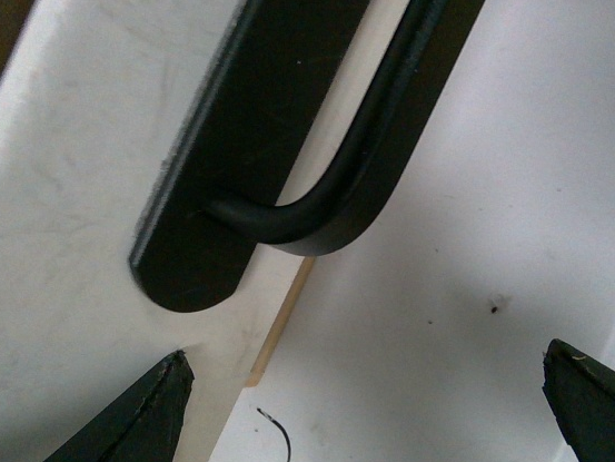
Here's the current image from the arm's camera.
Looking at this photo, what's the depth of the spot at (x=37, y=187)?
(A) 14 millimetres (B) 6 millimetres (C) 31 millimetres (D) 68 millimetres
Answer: D
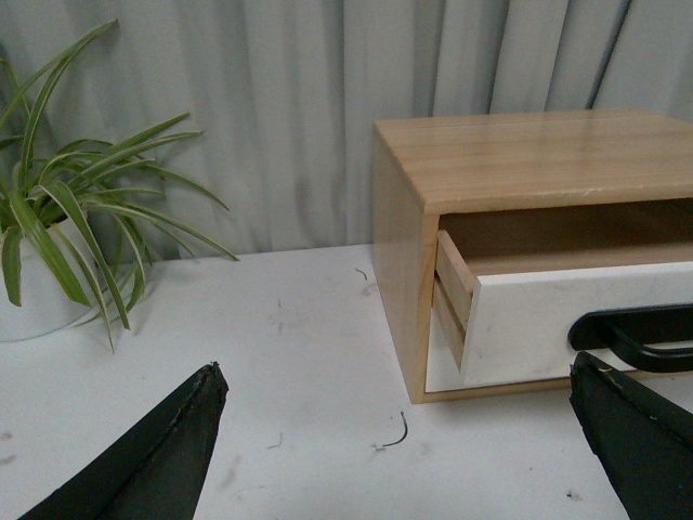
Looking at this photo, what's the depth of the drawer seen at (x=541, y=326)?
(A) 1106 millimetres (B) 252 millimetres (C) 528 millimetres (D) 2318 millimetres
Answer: B
